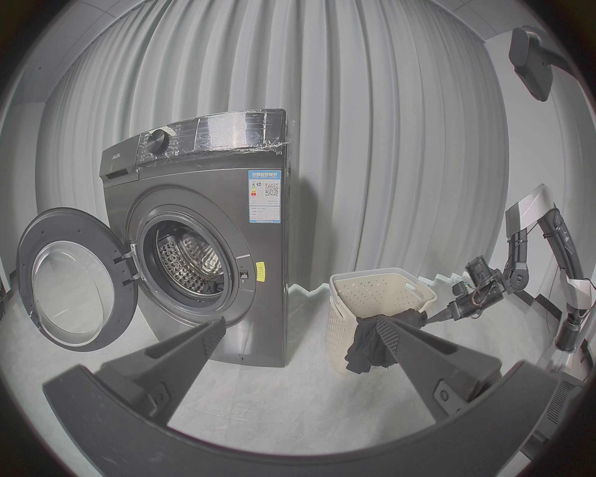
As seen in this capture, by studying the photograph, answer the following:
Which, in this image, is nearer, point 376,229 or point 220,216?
point 220,216

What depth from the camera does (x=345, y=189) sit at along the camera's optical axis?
88.5 centimetres

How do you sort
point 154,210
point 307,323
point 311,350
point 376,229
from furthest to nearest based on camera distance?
point 376,229
point 307,323
point 311,350
point 154,210

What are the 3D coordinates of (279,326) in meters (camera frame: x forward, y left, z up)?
(0.447, 0.055, -0.266)

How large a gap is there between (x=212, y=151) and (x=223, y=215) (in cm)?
13.9

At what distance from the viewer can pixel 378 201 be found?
88.8 cm

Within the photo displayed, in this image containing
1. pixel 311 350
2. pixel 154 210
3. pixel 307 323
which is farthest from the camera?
pixel 307 323

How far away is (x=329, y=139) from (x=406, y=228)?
2.378ft

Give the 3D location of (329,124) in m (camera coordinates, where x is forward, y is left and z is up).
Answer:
(0.727, -0.168, 0.597)

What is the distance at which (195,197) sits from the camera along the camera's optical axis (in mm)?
324

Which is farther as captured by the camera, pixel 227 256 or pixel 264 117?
pixel 227 256

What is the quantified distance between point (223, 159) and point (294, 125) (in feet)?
2.109

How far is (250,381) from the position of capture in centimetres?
48.3

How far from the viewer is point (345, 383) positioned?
48.4cm

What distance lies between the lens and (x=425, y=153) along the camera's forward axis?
785 millimetres

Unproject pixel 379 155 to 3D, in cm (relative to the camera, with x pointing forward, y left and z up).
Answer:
(80.3, -47.1, 47.4)

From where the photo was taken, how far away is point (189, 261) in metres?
0.651

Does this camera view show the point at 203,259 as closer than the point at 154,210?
No

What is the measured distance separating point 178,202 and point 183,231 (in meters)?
0.413

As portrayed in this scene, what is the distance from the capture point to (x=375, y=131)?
2.482 ft

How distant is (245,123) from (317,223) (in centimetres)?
66.3

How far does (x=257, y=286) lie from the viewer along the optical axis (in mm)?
397

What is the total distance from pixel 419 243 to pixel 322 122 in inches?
40.10
